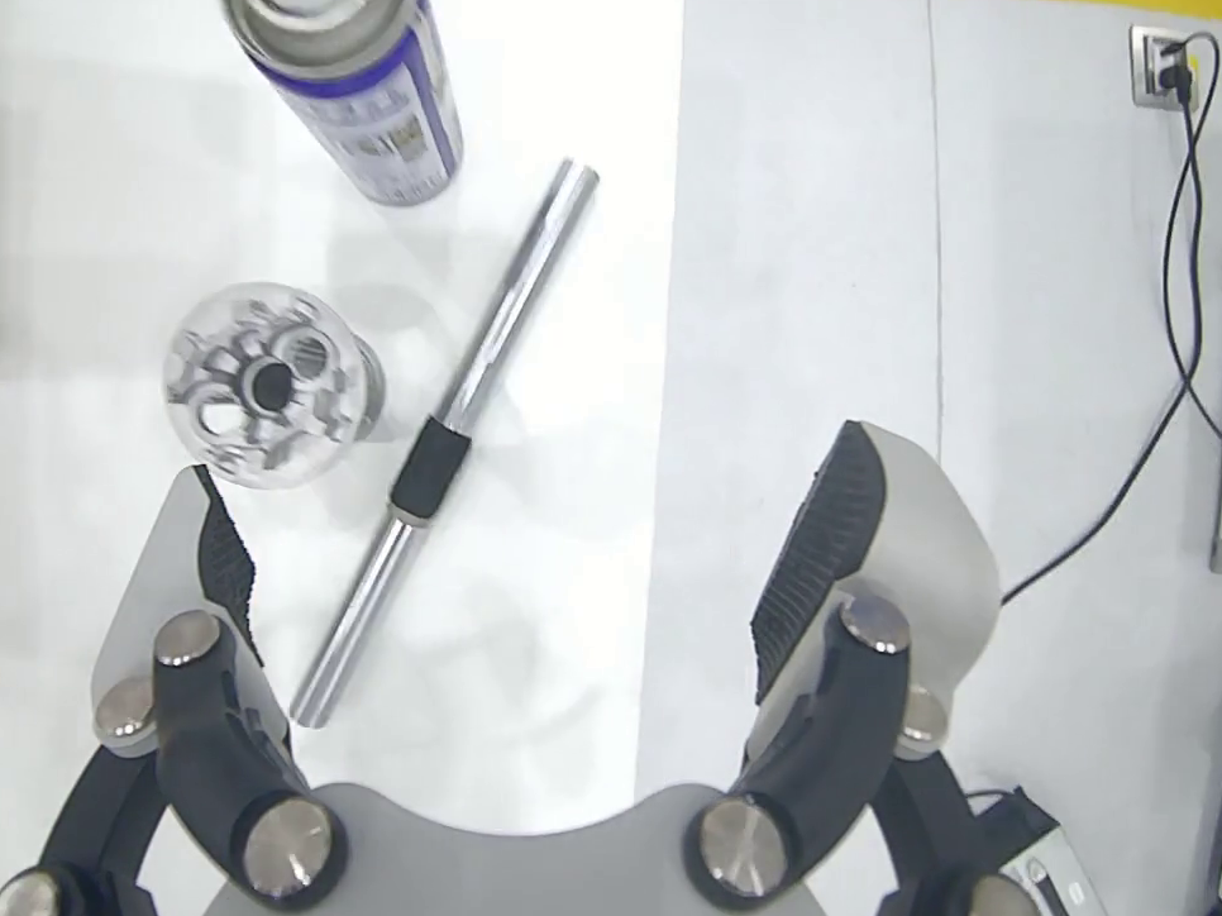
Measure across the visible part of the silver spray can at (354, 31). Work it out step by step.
Physical size ~ 4.0 cm
Edges: (250, 58), (430, 12)
Apparent size = sqrt((430 - 250)**2 + (58 - 12)**2) = 186 px
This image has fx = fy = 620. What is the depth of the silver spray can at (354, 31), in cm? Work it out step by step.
Distance = focal length * physical size / apparent size = 620 * 4.0 / 186 = 13.3 cm
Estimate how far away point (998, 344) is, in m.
0.77
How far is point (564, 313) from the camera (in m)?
0.23
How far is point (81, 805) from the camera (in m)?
0.07
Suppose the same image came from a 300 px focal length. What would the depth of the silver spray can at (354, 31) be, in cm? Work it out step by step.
Distance = focal length * physical size / apparent size = 300 * 4.0 / 186 = 6.5 cm
